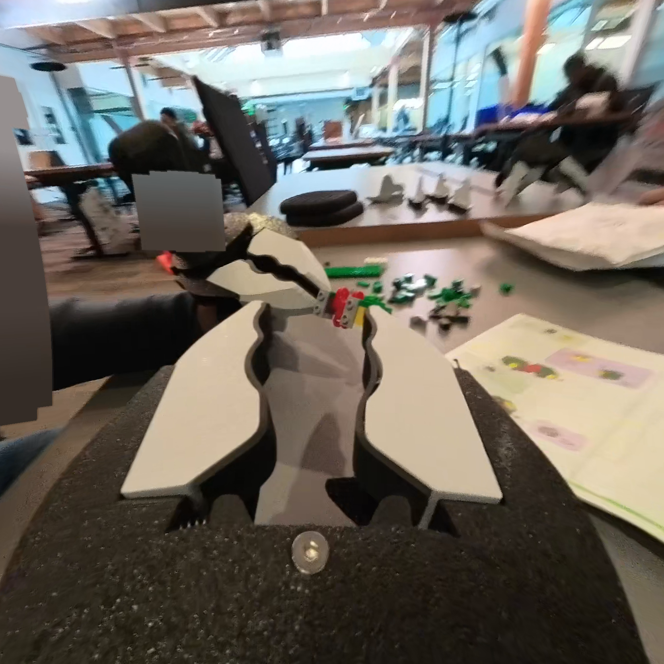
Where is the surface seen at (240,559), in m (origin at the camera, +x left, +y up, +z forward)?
(0.014, -0.034, 0.048)

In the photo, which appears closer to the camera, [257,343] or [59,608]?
[59,608]

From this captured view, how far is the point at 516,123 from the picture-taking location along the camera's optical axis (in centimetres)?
280.6

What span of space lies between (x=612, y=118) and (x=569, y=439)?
10.921 ft

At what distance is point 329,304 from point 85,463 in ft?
0.461

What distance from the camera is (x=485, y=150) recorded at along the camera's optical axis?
13.903ft

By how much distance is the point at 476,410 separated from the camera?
0.082 metres

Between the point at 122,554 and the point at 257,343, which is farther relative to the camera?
the point at 257,343

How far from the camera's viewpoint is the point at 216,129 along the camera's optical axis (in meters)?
0.844

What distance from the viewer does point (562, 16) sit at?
203.30 inches

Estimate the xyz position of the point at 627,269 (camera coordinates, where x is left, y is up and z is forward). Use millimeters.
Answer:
(-366, 78, 423)

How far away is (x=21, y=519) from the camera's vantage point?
0.566 ft

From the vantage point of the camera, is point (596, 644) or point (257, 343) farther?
point (257, 343)

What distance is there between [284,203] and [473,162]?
4951 millimetres

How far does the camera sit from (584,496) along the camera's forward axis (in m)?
0.166

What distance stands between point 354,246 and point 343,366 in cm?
34.5

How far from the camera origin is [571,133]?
2.706 metres

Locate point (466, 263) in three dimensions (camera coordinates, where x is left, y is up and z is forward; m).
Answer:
(-0.191, 0.099, 0.475)

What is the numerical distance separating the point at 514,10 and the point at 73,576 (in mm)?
7665

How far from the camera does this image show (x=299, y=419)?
231 mm
